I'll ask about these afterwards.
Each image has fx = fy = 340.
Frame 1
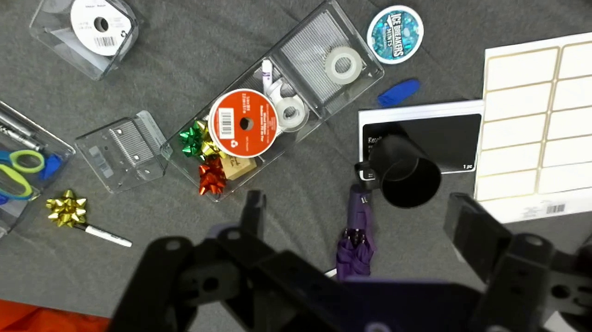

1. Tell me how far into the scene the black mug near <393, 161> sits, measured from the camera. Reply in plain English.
Estimated at 476 mm.
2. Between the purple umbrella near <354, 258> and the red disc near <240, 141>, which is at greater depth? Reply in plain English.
Probably the purple umbrella.
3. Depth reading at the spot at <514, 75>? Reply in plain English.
It's roughly 534 mm from the lens.
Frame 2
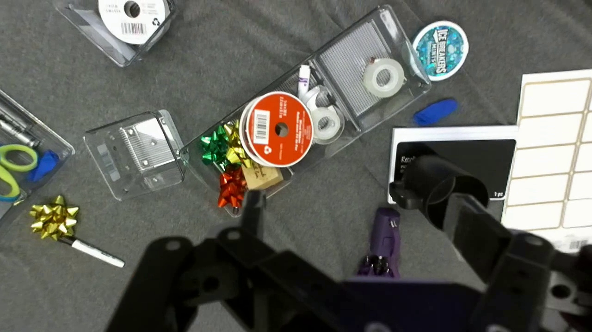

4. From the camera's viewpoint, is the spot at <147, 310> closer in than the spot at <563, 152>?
Yes.
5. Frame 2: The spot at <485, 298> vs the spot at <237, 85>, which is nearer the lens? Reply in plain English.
I'd say the spot at <485, 298>.
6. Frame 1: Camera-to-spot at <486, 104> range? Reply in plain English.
Somewhere near 553 mm.
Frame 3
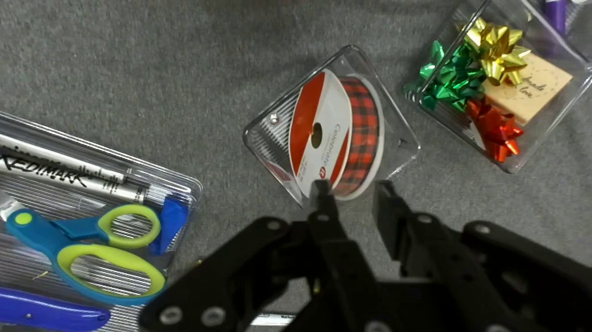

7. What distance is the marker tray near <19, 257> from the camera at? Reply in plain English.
Close to 266 mm.
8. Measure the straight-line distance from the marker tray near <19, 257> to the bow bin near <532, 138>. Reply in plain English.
I get 429 mm.
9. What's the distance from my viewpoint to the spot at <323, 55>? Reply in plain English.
Around 295 mm.
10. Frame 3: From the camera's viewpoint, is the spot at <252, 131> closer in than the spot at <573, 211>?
Yes.
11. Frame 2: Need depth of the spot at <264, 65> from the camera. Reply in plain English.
The depth is 484 mm.
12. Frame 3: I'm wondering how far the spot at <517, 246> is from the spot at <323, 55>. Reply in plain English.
227 mm or so.
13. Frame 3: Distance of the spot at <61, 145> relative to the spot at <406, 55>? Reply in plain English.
Around 305 mm, point to point.
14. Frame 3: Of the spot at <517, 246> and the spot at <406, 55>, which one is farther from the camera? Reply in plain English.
The spot at <406, 55> is the farther one.
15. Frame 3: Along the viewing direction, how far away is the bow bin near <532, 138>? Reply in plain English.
It's 289 mm away.
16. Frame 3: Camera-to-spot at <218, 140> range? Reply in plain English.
I'd say 303 mm.
